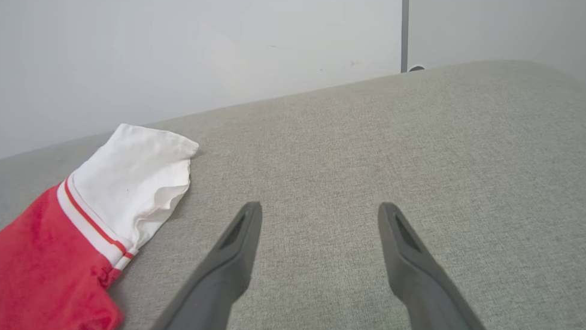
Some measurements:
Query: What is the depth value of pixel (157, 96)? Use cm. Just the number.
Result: 61.5
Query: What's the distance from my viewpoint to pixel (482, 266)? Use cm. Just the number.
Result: 17.8
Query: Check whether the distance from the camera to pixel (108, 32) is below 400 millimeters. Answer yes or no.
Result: No
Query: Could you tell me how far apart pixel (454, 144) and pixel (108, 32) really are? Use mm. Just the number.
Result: 589
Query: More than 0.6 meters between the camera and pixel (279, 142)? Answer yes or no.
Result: No
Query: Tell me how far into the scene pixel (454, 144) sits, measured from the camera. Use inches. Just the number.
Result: 10.4
